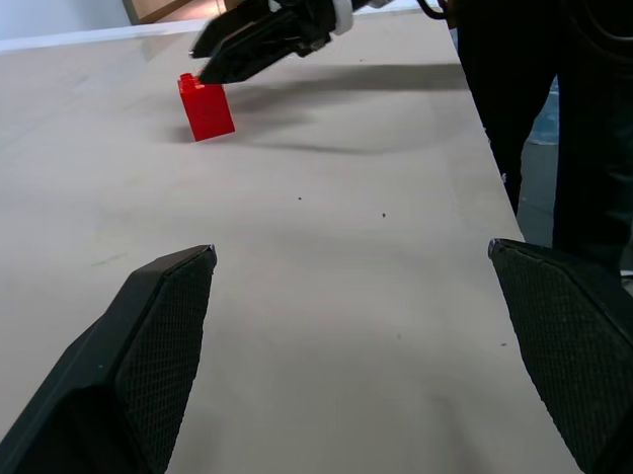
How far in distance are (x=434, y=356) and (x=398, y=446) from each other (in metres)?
0.03

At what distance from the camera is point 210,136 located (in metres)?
0.30

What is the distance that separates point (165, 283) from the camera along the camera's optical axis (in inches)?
2.92

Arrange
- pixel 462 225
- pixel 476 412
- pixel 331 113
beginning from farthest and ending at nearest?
1. pixel 331 113
2. pixel 462 225
3. pixel 476 412

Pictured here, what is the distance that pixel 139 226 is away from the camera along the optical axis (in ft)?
0.73

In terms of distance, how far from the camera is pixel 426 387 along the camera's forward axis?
0.13 meters

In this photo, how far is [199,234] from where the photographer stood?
0.21m

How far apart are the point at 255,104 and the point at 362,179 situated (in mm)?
150

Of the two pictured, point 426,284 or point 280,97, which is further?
point 280,97

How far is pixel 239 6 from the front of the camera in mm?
298

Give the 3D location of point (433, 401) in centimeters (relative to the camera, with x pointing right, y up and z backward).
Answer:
(3.8, -5.3, -12.7)

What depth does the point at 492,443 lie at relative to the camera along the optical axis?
11.5 centimetres

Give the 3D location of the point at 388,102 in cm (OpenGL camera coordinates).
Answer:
(5.6, 10.4, -30.9)

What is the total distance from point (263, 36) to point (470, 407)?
0.25 m

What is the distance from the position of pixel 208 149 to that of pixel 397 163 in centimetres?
13.5

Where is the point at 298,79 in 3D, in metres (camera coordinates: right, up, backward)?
(-0.017, 0.145, -0.365)

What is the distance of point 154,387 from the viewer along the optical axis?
66 millimetres

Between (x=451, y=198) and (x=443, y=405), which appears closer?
(x=443, y=405)

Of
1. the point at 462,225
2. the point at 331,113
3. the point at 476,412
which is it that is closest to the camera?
the point at 476,412

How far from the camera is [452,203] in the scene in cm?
20.8

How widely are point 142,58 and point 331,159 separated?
41.0 cm

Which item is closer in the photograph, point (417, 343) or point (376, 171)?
point (417, 343)

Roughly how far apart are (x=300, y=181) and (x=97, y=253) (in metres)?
0.12
